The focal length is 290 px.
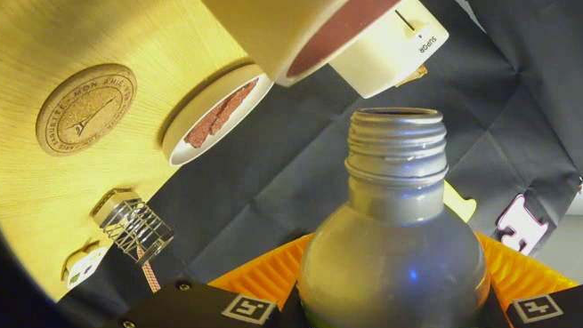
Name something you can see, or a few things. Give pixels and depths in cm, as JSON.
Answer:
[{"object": "bottle", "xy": [394, 271], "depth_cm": 7.4}]

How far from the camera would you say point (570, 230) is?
4.505ft

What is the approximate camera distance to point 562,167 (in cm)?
89.6

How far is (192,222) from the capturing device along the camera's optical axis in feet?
2.277

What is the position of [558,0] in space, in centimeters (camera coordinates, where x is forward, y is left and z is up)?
(49.9, -83.4, 61.1)

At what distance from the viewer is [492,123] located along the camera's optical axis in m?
0.802

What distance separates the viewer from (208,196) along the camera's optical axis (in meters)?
0.693

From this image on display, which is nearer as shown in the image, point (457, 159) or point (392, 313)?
point (392, 313)

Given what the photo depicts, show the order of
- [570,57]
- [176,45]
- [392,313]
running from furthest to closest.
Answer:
[570,57]
[176,45]
[392,313]

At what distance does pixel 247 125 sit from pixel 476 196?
0.748 m

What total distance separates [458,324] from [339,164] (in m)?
0.671

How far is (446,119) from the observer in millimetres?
772

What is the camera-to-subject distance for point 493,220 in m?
0.842

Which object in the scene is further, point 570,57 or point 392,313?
point 570,57

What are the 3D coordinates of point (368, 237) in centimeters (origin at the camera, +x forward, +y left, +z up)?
(8.1, -2.1, -2.5)

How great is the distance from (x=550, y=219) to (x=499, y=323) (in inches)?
54.44

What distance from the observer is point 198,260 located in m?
0.703

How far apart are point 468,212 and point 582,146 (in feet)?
2.480
